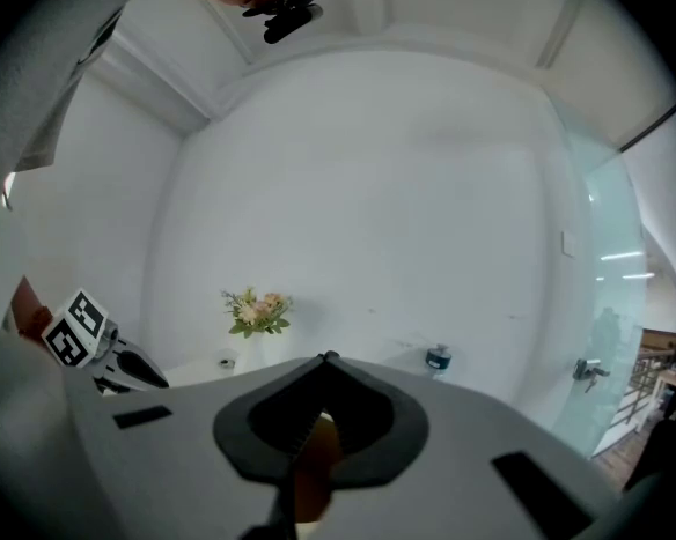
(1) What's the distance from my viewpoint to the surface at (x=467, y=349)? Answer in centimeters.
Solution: The camera is 45.2 centimeters from the surface at (x=467, y=349).
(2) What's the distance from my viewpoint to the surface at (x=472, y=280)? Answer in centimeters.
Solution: The camera is 47.1 centimeters from the surface at (x=472, y=280).
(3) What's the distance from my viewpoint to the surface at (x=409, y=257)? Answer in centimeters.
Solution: The camera is 52.1 centimeters from the surface at (x=409, y=257).
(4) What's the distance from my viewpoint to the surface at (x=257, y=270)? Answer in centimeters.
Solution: The camera is 63.7 centimeters from the surface at (x=257, y=270).
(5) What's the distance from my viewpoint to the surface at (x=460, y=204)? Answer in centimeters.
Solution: The camera is 49.7 centimeters from the surface at (x=460, y=204).
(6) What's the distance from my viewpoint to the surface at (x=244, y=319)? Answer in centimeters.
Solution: The camera is 42.7 centimeters from the surface at (x=244, y=319).
